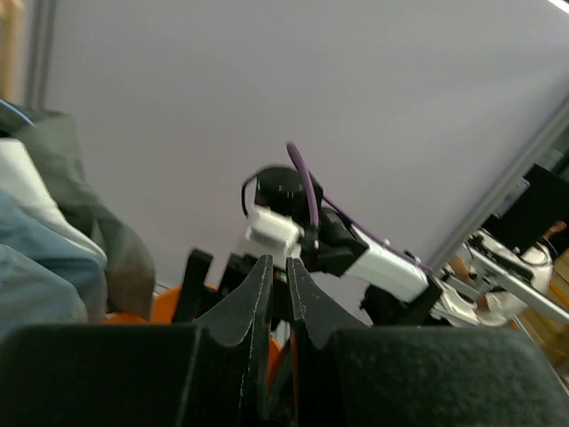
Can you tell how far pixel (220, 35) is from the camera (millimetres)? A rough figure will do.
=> 688 mm
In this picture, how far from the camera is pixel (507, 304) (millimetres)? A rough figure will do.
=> 1814 mm
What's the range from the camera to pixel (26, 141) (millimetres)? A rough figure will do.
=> 385 mm
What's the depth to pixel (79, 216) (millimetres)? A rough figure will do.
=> 429 mm
